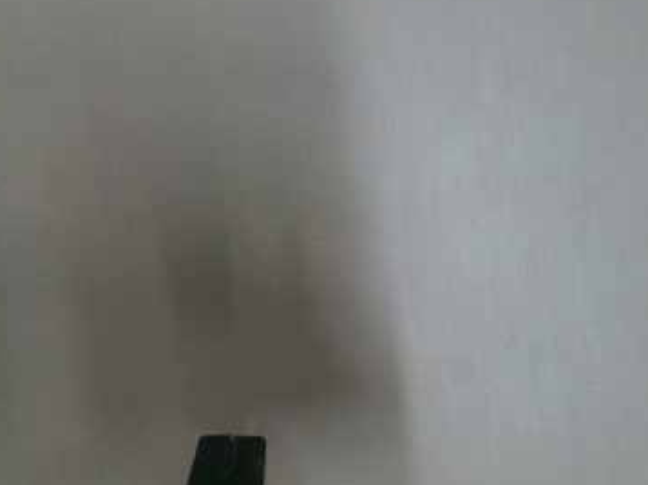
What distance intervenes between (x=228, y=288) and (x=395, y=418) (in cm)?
5.2

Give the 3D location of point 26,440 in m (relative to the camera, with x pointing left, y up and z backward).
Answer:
(0.077, -0.051, -0.177)

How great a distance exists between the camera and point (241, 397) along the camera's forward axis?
178mm

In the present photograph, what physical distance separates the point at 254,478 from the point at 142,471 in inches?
1.97

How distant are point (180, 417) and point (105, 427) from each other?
19 mm

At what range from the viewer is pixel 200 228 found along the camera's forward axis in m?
0.17

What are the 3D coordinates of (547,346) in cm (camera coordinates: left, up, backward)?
(-5.4, -2.5, -17.4)

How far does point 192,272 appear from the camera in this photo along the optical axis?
17.3 cm

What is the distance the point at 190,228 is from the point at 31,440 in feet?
0.23

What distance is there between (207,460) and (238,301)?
1.61 inches

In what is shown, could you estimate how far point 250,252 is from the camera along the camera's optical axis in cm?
17.2

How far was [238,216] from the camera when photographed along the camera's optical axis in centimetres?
17.0

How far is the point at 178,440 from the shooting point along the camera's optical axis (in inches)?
7.03

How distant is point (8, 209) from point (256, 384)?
3.00 inches

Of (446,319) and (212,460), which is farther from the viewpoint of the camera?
(446,319)

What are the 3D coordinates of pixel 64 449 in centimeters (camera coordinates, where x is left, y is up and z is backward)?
(6.7, -5.3, -17.8)

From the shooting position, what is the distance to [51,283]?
0.17 metres

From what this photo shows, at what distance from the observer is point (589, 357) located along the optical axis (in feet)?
0.57

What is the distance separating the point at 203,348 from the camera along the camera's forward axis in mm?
176
